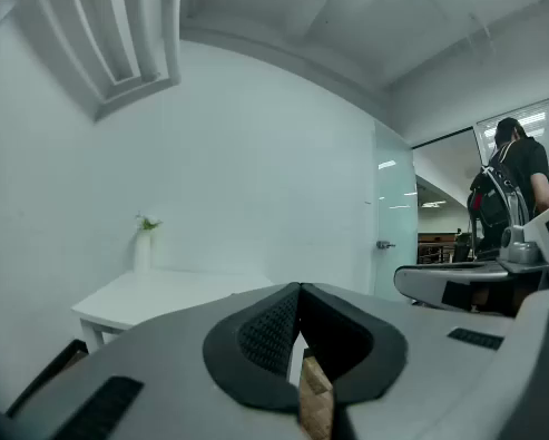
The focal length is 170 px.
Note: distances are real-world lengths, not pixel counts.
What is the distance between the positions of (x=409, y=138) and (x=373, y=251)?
177.3 cm

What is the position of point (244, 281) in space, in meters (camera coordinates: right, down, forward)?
(-0.182, 0.366, 0.993)

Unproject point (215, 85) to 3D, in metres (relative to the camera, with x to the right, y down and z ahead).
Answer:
(-0.472, -0.979, 1.005)

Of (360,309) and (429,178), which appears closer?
(360,309)

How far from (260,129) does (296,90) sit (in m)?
0.59

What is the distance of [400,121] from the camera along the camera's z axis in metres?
1.82

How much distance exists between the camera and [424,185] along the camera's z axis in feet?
8.17

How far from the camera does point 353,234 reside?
142.9 cm

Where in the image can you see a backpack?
(508, 184)

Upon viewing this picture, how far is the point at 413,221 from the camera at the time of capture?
1849mm

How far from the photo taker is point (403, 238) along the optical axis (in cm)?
174.7

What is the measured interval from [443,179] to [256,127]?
4.13 m

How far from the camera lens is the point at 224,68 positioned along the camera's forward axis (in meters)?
1.02

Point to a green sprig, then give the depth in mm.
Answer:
[147, 224], 765 mm

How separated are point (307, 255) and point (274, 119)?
42.78 inches

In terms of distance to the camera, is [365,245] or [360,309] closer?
[360,309]

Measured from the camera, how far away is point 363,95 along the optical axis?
5.573ft

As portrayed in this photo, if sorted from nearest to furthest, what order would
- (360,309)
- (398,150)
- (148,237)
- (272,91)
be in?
1. (360,309)
2. (148,237)
3. (272,91)
4. (398,150)

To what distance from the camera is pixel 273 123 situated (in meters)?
1.17
